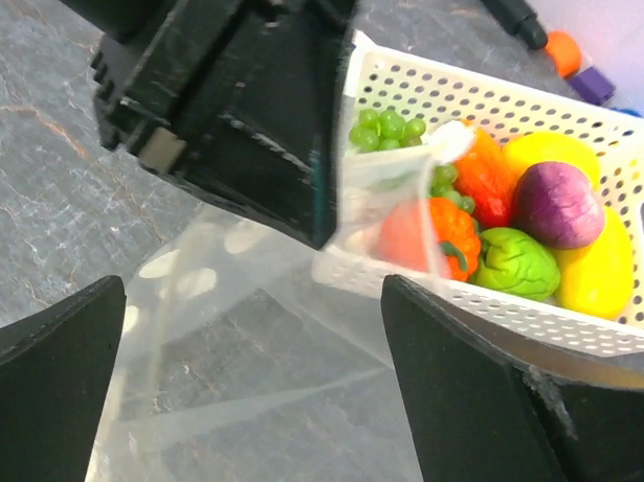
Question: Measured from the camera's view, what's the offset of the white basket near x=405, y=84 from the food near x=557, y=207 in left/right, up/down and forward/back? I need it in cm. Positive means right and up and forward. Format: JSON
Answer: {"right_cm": -8.5, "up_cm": 12.1, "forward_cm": 8.7}

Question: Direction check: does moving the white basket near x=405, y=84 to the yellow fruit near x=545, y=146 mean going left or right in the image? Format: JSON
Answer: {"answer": "right"}

